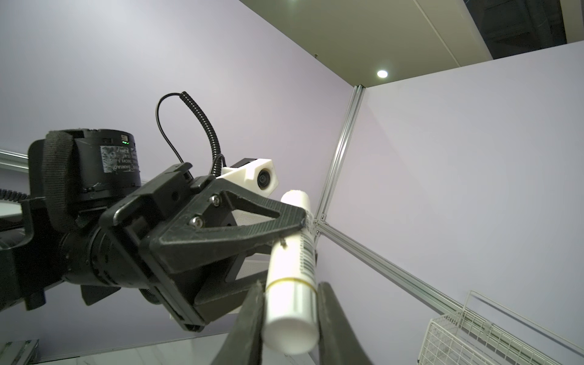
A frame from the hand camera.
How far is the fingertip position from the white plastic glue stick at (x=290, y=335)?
16 mm away.
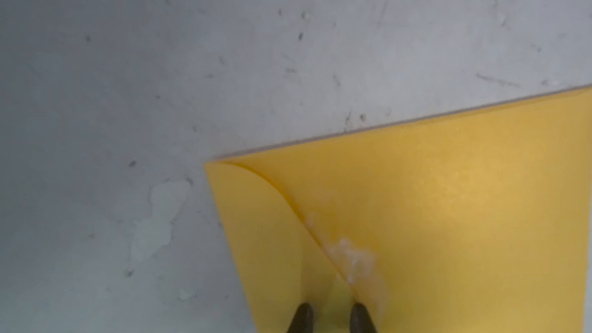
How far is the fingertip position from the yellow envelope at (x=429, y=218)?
45 mm away.
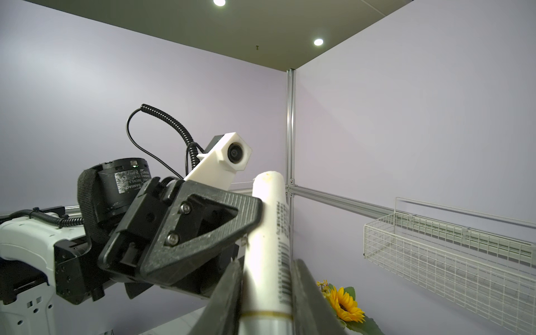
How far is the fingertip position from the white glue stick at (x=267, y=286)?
20 mm away.
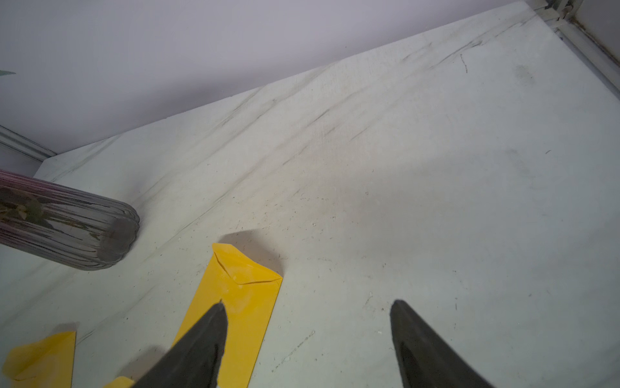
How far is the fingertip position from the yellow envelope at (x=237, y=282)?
194 mm away.
